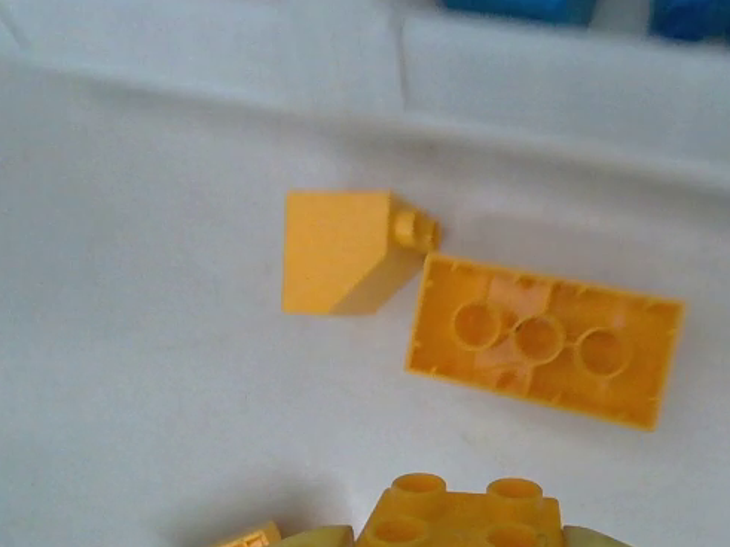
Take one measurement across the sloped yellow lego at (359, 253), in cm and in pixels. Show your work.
Physical size ~ 3.9 cm
Edges: (284, 253), (428, 253)
Size in the image = 428 - 284 = 144 px
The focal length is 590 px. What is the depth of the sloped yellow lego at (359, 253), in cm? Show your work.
Distance = focal length * physical size / size in the image = 590 * 3.9 / 144 = 16.0 cm
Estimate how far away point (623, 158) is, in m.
0.126
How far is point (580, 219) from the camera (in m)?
0.161
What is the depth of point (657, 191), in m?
0.155
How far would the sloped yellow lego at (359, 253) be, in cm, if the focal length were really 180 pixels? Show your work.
Distance = focal length * physical size / size in the image = 180 * 3.9 / 144 = 4.9 cm
